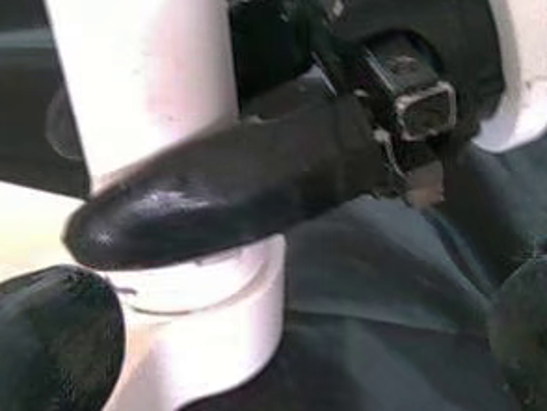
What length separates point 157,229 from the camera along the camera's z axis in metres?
0.160

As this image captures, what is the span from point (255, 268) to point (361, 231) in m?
0.095

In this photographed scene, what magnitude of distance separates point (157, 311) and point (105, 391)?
0.131m

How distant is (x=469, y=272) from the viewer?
1.013 feet

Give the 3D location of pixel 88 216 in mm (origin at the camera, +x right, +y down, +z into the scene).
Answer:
(-42, 3, 166)

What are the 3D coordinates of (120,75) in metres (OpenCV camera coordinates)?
(-0.035, -0.029, 0.171)

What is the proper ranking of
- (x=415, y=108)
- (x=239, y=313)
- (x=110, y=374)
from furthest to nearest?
1. (x=239, y=313)
2. (x=415, y=108)
3. (x=110, y=374)

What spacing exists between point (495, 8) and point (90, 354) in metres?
0.124

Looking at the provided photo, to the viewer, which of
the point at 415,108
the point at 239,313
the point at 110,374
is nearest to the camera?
the point at 110,374

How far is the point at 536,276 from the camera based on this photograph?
92 mm

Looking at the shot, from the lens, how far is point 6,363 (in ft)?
0.228

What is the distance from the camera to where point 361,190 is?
6.62 inches

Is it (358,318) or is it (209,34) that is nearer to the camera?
(209,34)

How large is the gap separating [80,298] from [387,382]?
0.622ft

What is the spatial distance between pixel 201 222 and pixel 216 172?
0.011 meters

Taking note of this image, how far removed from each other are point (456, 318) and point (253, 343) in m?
0.086

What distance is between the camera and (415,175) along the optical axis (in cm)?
16.9

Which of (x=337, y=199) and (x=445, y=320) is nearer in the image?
(x=337, y=199)

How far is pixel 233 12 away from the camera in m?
0.196

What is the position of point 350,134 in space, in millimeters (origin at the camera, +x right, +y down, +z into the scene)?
(16, -15, 162)

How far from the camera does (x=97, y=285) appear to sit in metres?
0.095

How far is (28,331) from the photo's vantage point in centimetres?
7.6

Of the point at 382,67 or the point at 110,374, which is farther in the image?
the point at 382,67
